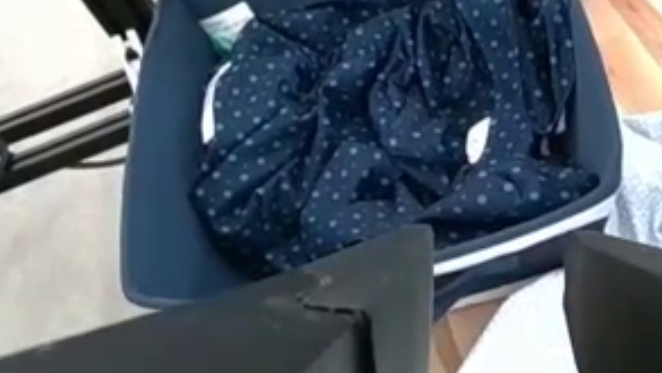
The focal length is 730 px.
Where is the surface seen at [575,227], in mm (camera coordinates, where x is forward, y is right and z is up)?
(365, 126, -21)

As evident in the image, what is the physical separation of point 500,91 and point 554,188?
119 millimetres

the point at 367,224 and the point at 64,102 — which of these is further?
the point at 64,102

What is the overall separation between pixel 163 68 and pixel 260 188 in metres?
0.12

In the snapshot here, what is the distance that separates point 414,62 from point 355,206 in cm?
11.9

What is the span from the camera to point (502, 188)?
0.38 m

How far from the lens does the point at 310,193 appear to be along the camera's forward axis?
0.47 m

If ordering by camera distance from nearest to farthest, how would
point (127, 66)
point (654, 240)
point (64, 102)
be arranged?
point (654, 240), point (127, 66), point (64, 102)

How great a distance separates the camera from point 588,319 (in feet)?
0.32

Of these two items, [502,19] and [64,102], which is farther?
[64,102]

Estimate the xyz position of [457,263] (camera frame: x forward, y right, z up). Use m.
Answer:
(0.375, 0.066, -0.039)

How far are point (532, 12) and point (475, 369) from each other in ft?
0.77

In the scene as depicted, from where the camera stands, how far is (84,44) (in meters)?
2.27

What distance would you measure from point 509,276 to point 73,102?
45.5 cm

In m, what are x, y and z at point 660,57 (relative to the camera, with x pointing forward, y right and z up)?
(0.542, 0.261, 0.101)

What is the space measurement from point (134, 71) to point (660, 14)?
0.43 m

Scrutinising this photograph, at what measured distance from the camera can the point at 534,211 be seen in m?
0.37

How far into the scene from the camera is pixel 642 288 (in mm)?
79

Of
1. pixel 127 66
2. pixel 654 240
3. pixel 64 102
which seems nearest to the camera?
pixel 654 240

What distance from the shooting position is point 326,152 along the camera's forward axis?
19.13 inches

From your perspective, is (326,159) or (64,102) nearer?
(326,159)

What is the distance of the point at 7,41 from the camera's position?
2.40 metres

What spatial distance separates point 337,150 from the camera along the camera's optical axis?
482 millimetres
